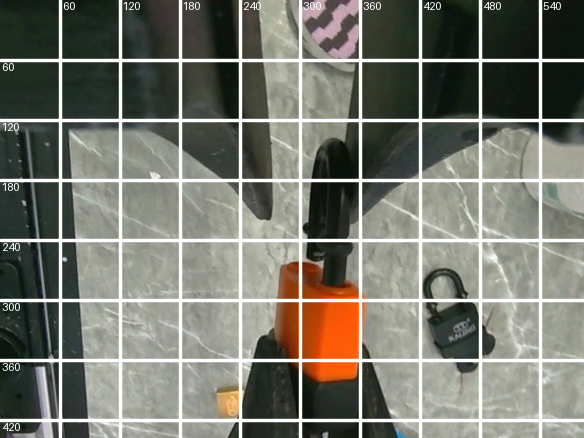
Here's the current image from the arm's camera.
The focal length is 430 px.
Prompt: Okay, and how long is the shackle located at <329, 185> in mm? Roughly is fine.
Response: 42

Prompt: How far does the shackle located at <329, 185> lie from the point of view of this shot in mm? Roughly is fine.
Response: 120

